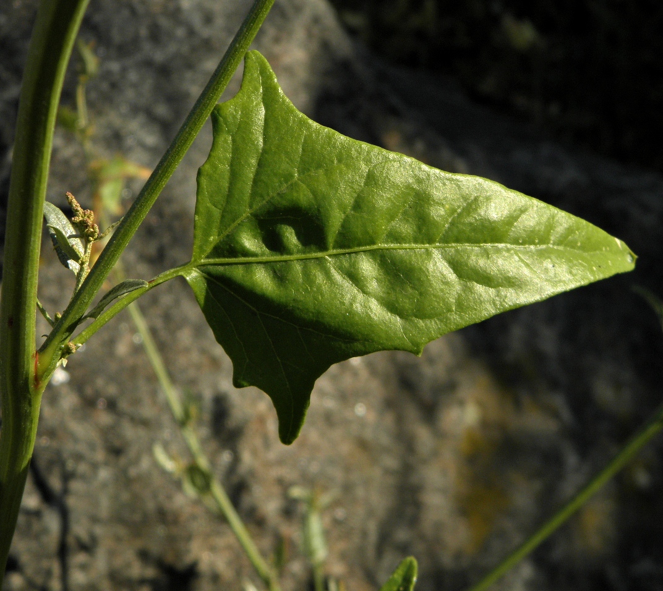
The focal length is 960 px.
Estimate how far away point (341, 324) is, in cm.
14.3
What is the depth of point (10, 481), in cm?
13.4
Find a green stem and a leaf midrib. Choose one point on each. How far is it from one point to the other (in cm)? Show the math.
Green stem: pixel (126, 303), depth ≈ 13.4 cm
Leaf midrib: pixel (376, 246), depth ≈ 14.4 cm
Difference in the image plane ≈ 3.6 cm
Depth difference = 14.4 - 13.4 = 1.0 cm
Distance = √(difference in the image plane² + depth difference²) = √(3.6² + 1.0²) = 3.7 cm
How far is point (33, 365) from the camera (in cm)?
12.8
